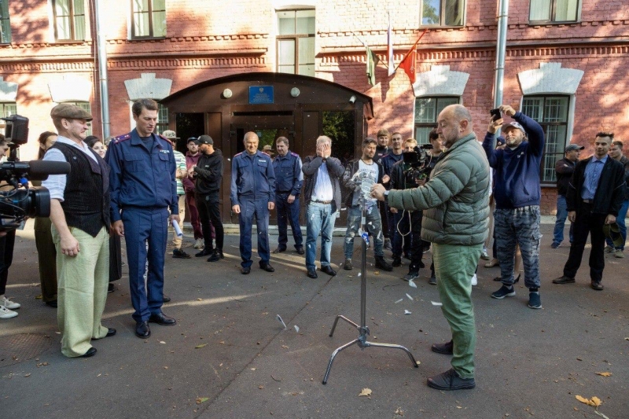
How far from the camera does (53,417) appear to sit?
9.37 feet

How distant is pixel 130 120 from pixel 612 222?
37.6 feet

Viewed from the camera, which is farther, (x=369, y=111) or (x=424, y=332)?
(x=369, y=111)

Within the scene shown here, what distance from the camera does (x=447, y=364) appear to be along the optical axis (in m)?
3.63

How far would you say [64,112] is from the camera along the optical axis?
3508mm

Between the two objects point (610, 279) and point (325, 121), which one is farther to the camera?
point (325, 121)

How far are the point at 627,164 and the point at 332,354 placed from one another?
7.47 meters

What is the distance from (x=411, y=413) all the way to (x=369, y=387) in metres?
0.40

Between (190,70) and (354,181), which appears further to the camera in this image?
(190,70)

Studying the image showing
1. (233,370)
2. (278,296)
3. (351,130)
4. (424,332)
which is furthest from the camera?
(351,130)

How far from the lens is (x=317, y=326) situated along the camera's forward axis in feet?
14.4

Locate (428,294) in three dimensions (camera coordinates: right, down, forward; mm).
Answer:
(1421, 1055, 5406)

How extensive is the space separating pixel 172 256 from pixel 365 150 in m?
3.70

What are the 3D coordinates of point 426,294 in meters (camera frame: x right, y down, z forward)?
(1.39, 1.05, 5.41)

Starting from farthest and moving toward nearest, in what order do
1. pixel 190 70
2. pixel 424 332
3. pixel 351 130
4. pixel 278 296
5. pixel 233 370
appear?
pixel 190 70, pixel 351 130, pixel 278 296, pixel 424 332, pixel 233 370

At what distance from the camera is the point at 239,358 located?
12.1ft

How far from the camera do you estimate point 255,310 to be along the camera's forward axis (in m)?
4.85

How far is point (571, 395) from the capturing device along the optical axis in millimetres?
3164

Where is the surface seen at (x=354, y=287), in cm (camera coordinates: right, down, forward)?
(52, 101, 566)

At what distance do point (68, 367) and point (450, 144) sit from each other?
11.6 ft

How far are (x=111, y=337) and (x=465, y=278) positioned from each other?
127 inches

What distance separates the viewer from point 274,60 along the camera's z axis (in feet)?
37.5

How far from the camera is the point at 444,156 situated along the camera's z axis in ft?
10.8
